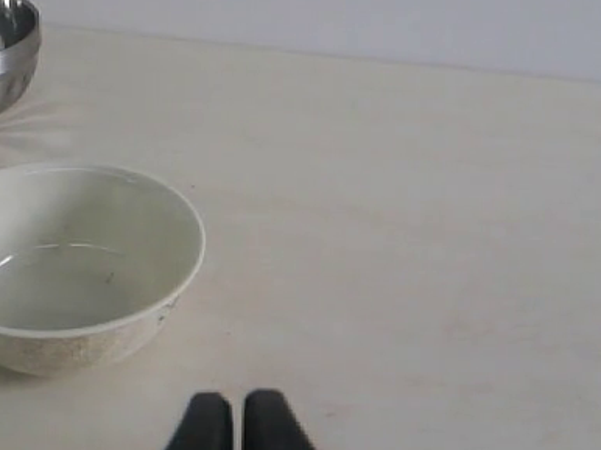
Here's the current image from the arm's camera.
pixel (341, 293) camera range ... 41.9 cm
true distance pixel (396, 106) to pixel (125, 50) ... 23.1 cm
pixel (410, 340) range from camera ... 39.6 cm
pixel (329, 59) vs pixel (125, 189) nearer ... pixel (125, 189)
